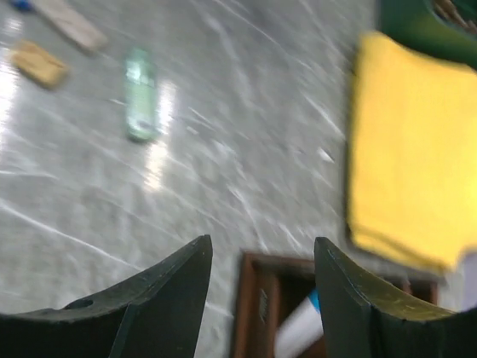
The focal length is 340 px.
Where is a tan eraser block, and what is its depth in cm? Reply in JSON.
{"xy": [31, 59], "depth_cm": 26.2}
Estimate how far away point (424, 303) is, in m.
0.078
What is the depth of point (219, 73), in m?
0.352
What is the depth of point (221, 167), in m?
0.343
